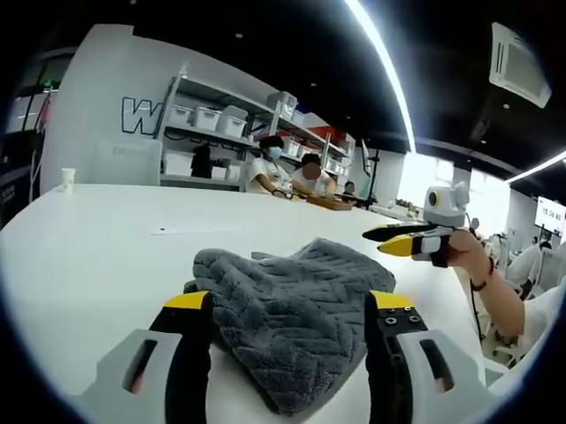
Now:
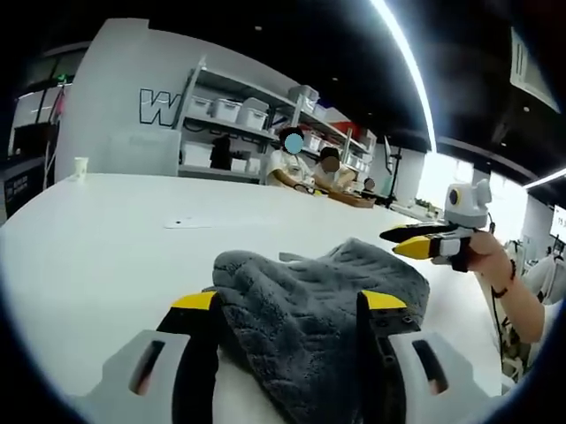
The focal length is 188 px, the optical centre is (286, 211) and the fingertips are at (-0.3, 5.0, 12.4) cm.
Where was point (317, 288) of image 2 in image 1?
[282, 280]
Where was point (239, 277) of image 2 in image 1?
[213, 269]
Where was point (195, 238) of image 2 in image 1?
[178, 243]
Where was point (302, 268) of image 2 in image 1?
[271, 264]
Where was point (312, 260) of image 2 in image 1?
[282, 257]
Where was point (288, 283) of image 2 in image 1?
[256, 276]
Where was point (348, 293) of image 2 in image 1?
[310, 284]
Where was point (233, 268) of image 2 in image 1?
[209, 262]
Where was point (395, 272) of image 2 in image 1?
[359, 266]
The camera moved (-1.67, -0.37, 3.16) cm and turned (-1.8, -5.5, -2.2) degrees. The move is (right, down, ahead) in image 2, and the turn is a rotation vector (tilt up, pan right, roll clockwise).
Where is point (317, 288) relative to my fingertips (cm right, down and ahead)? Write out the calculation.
Match in image 1: (282, 280)
Lens distortion: too large to triangulate
Estimated depth ≈ 16.4 cm
Right of the camera ≈ 2.9 cm
Down from the camera ≈ 7.2 cm
Offset = (right, down, depth) − fingertips = (2.9, 7.2, 16.4) − (-0.3, 5.0, 12.4) = (3.2, 2.2, 4.0) cm
Between the fingers? no
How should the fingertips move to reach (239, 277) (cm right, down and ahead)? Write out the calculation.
Match in image 1: (213, 269)
Lens distortion: too large to triangulate
Estimated depth ≈ 12.8 cm
Right of the camera ≈ -3.4 cm
Down from the camera ≈ 4.8 cm
Offset = (right, down, depth) − fingertips = (-3.4, 4.8, 12.8) − (-0.3, 5.0, 12.4) = (-3.1, -0.2, 0.4) cm
Between the fingers? maybe
